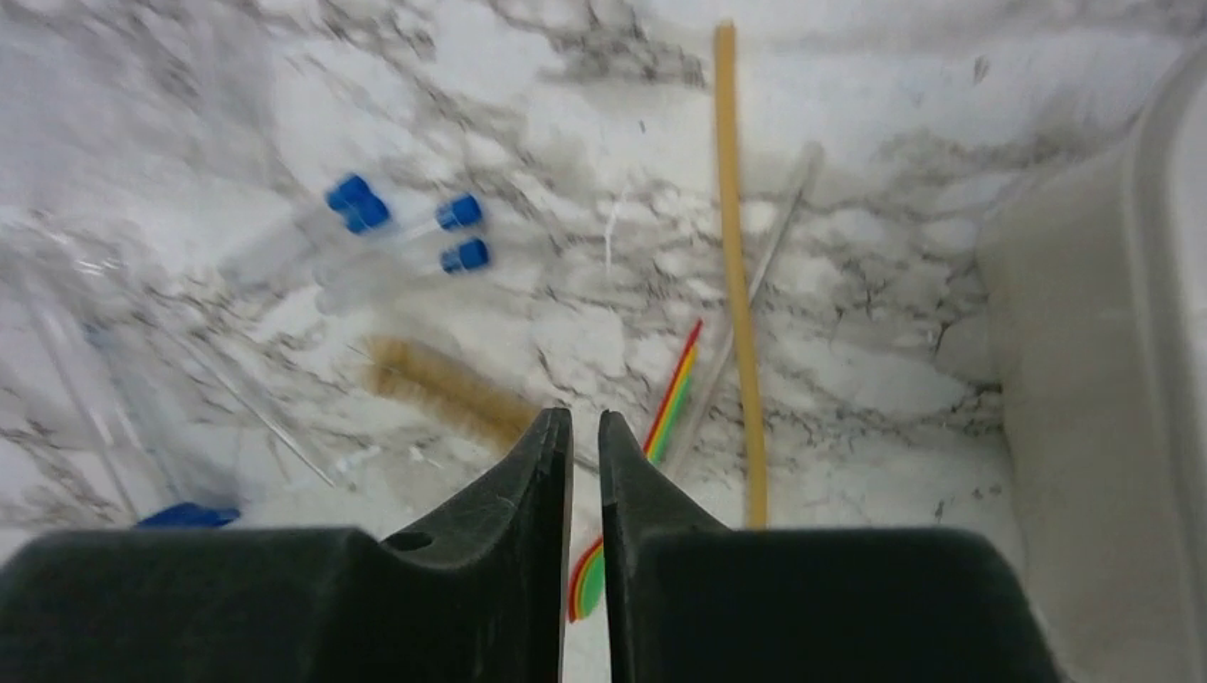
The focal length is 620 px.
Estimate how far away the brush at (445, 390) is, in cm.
30.0
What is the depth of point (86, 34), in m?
0.297
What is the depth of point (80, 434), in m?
0.322
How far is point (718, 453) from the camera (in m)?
0.269
